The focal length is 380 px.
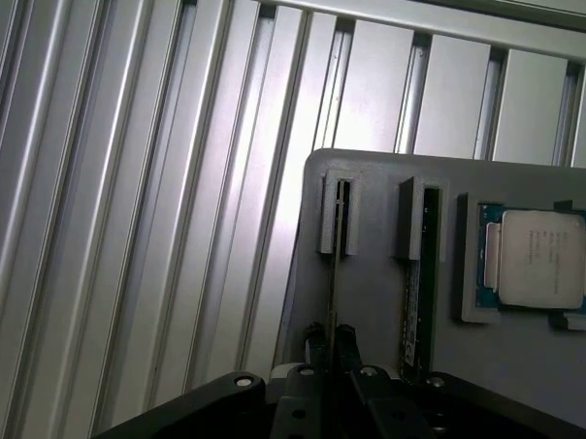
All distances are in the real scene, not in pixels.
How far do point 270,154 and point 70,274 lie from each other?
11.3cm

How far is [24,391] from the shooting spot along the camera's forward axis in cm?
17.9

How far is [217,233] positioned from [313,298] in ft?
0.185

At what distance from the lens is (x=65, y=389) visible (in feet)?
0.586

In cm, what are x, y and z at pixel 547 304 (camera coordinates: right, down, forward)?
(11.3, 3.8, 16.6)

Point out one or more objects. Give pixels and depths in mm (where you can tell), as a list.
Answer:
- square silver processor chip (540, 257): 168 mm
- grey holder (375, 300): 178 mm
- ram (334, 271)

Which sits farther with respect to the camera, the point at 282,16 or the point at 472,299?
the point at 282,16

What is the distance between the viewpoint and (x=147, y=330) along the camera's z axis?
18.2 cm

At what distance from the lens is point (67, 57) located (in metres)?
0.193

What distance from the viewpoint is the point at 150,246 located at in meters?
0.185

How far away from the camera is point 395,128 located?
0.624 feet

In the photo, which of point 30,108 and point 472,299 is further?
point 30,108

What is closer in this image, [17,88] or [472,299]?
[472,299]

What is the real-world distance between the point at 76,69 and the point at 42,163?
0.050m

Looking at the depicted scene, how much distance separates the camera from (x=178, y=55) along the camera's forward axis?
195mm

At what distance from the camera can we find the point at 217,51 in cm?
19.3

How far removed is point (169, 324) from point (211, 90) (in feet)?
0.383

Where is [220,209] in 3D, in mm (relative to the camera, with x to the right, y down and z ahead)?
(-35, -5, 188)
